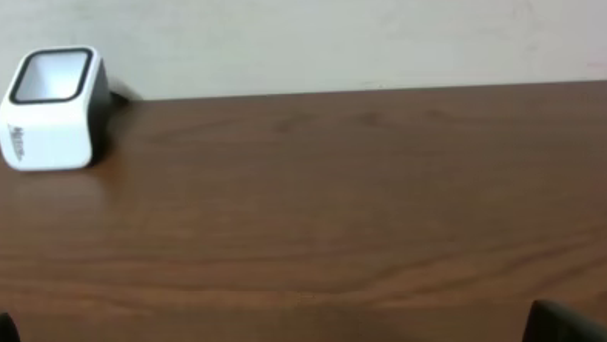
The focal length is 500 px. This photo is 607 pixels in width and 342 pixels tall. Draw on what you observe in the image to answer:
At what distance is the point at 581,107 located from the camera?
57.8 centimetres

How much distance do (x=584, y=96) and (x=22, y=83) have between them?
61.7 centimetres

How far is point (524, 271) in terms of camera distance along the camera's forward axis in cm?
35.2

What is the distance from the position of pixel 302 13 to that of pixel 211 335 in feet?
1.298

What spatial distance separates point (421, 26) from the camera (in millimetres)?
593

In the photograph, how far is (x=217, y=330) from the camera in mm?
305

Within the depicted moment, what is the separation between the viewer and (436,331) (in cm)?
30.7

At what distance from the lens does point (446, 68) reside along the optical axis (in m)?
0.621

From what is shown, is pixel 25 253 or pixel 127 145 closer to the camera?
pixel 25 253

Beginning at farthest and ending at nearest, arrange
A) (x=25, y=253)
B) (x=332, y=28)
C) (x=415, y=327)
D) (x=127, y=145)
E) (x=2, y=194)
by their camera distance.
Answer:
(x=332, y=28), (x=127, y=145), (x=2, y=194), (x=25, y=253), (x=415, y=327)

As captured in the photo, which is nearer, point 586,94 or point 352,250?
point 352,250

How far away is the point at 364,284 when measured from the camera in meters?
0.341

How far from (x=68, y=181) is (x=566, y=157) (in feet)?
1.526

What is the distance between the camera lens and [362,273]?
349 millimetres

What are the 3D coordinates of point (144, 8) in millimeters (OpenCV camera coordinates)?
(-183, -186, 557)

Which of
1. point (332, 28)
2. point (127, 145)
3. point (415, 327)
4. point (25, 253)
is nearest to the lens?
point (415, 327)

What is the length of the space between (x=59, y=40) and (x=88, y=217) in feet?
0.903

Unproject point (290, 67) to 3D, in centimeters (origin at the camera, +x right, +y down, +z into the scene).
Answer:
(-1.7, -12.6, 60.6)

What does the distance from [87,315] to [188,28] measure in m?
0.366

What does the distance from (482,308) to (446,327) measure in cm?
3.1

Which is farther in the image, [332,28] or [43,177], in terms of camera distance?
[332,28]

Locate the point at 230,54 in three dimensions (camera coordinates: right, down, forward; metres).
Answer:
(-0.088, -0.139, 0.592)

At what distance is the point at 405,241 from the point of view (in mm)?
380
